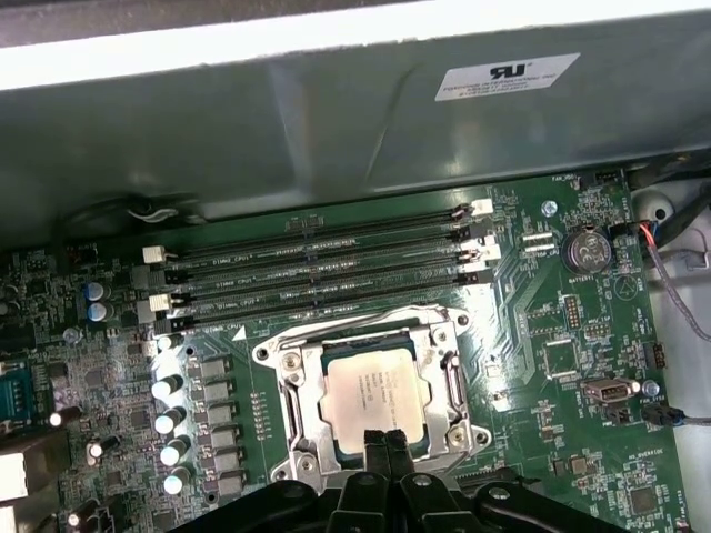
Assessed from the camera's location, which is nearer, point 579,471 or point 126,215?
point 126,215

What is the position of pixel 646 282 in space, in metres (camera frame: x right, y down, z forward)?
(0.145, 0.005, 0.217)

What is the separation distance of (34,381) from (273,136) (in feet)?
0.53

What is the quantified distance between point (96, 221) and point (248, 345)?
0.268 feet

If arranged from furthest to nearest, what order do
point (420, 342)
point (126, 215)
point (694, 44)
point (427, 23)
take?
point (420, 342), point (126, 215), point (694, 44), point (427, 23)

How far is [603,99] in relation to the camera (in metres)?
0.13

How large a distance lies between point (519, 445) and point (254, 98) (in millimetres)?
191

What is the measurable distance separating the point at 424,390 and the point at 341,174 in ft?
0.34

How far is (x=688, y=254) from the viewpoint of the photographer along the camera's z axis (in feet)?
0.77

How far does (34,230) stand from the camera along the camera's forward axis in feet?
0.57

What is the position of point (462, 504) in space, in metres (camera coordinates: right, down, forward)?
(0.025, 0.053, 0.099)

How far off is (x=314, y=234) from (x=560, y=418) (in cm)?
14.6

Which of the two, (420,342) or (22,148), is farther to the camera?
(420,342)

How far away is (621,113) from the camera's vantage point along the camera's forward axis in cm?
14.6

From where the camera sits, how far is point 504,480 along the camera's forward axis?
0.647 ft

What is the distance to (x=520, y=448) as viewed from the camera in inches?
8.15

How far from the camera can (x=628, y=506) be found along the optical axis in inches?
8.26

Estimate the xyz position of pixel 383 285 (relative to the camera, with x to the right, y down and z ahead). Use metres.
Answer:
(0.014, 0.006, 0.204)

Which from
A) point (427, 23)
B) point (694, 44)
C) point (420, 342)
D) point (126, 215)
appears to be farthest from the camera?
point (420, 342)

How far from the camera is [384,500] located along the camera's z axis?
0.325ft

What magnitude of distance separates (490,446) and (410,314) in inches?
2.89

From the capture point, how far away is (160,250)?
182mm

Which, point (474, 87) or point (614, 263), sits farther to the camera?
point (614, 263)
